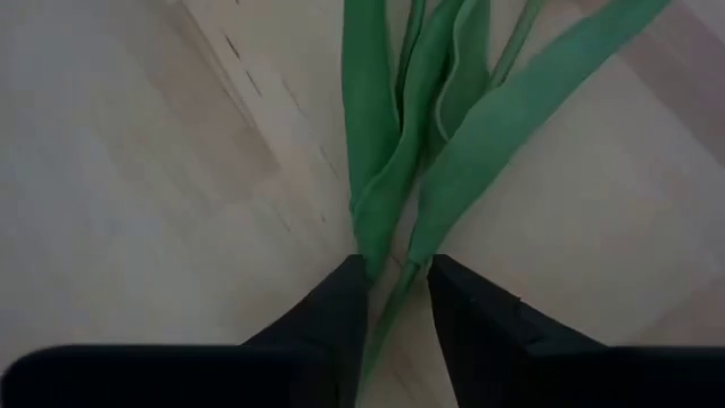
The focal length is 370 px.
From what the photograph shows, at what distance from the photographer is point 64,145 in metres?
0.128

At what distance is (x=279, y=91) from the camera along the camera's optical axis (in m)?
0.125

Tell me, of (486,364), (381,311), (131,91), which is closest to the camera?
(486,364)

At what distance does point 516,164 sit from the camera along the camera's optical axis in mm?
112

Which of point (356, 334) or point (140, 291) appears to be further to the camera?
point (140, 291)

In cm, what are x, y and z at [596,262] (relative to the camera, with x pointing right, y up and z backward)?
(7.0, -1.8, -10.9)

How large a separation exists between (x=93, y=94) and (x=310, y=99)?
0.078m

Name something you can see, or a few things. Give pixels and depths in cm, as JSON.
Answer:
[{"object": "paired stems", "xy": [378, 227], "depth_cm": 10.8}]

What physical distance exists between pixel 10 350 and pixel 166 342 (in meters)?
0.052

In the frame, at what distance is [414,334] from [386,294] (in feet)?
0.046

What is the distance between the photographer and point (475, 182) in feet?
0.358

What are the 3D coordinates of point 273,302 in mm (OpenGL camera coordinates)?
(-28, -31, -115)

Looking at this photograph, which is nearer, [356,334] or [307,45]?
[356,334]

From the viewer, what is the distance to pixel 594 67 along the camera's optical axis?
11.2 cm

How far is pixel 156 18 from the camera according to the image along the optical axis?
0.435 ft

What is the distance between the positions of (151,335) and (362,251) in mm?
73

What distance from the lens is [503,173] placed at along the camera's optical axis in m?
0.112

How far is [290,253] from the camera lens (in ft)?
0.384
